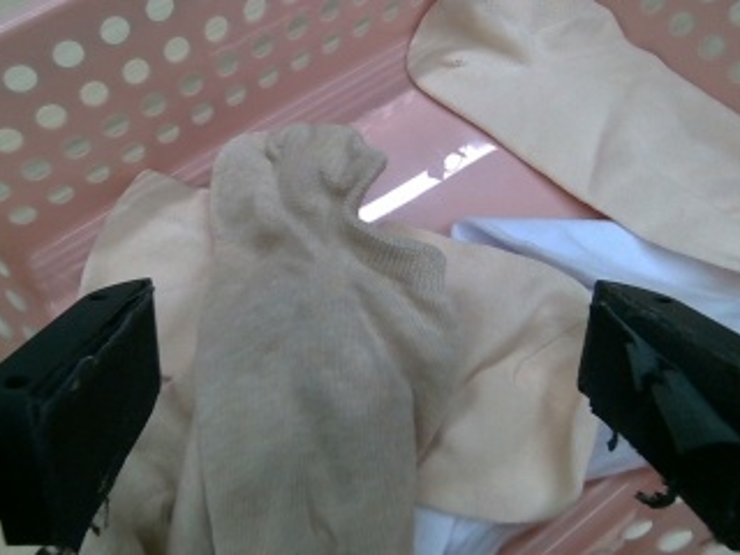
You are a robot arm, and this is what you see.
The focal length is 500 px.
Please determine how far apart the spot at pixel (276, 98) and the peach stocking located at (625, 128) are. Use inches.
5.6 in
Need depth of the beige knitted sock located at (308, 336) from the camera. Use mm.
141 mm
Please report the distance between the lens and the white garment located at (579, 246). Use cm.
18.6 cm
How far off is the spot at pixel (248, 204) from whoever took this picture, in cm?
16.6 cm
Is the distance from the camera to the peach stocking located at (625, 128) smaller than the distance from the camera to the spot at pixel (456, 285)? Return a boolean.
false
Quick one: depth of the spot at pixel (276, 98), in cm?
20.3 cm
